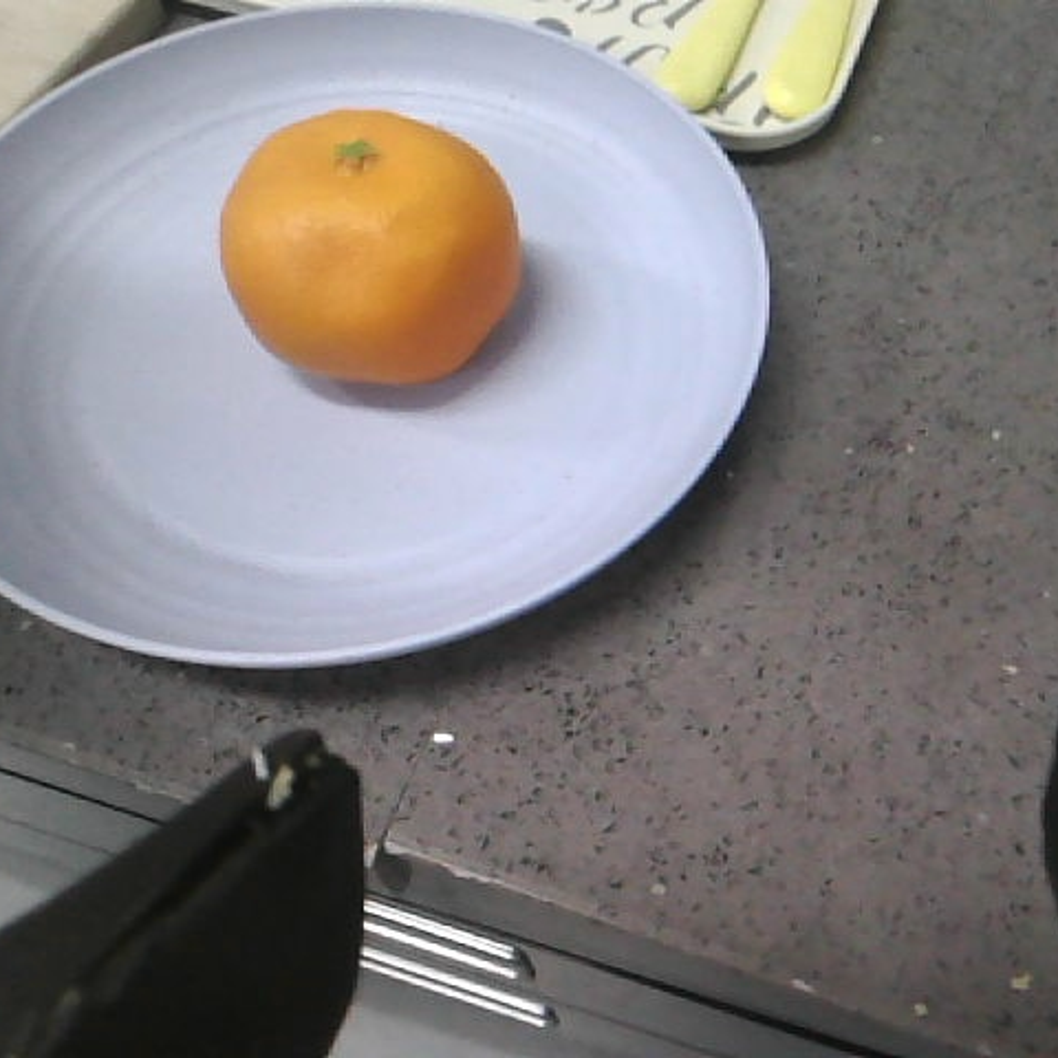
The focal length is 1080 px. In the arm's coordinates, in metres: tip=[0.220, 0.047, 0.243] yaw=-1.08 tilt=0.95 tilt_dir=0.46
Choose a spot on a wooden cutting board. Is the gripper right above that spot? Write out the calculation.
Wooden cutting board: at (31, 42)
Where the gripper would land: (676, 1014)
Gap right in the picture ≈ -0.207 m
Gap up in the picture ≈ 0.284 m
Picture right, in the arm's axes = (cos(yaw), sin(yaw)) = (cos(-1.08), sin(-1.08)) = (0.471, -0.882)
Picture up, in the arm's axes = (-sin(yaw), cos(yaw)) = (0.882, 0.471)
Move = gap right · picture right + gap up · picture up = -0.207 · (0.471, -0.882) + 0.284 · (0.882, 0.471) = (0.153, 0.316) m
Goal = tip + move = (0.220, 0.047) + (0.153, 0.316) = (0.373, 0.363) m
Distance to move = √(0.153² + 0.316²) = 0.351 m
Lined up (within 0.02 m)? 0.351 ≥ 0.02, so no
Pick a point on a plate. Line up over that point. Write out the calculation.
Plate: at (188, 501)
Where the gripper would land: (676, 1014)
Gap right in the picture ≈ -0.125 m
Gap up in the picture ≈ 0.119 m
Picture right, in the arm's axes = (cos(yaw), sin(yaw)) = (cos(-1.08), sin(-1.08)) = (0.471, -0.882)
Picture up, in the arm's axes = (-sin(yaw), cos(yaw)) = (0.882, 0.471)
Move = gap right · picture right + gap up · picture up = -0.125 · (0.471, -0.882) + 0.119 · (0.882, 0.471) = (0.046, 0.166) m
Goal = tip + move = (0.220, 0.047) + (0.046, 0.166) = (0.266, 0.213) m
Distance to move = √(0.046² + 0.166²) = 0.172 m
Lined up already (within 0.02 m)? 0.172 ≥ 0.02, so no
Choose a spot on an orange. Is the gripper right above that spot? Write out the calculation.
Orange: at (369, 230)
Where the gripper would land: (676, 1014)
Gap right in the picture ≈ -0.072 m
Gap up in the picture ≈ 0.158 m
Picture right, in the arm's axes = (cos(yaw), sin(yaw)) = (cos(-1.08), sin(-1.08)) = (0.471, -0.882)
Picture up, in the arm's axes = (-sin(yaw), cos(yaw)) = (0.882, 0.471)
Move = gap right · picture right + gap up · picture up = -0.072 · (0.471, -0.882) + 0.158 · (0.882, 0.471) = (0.105, 0.138) m
Goal = tip + move = (0.220, 0.047) + (0.105, 0.138) = (0.325, 0.185) m
Distance to move = √(0.105² + 0.138²) = 0.173 m
Lined up (within 0.02 m)? 0.173 ≥ 0.02, so no
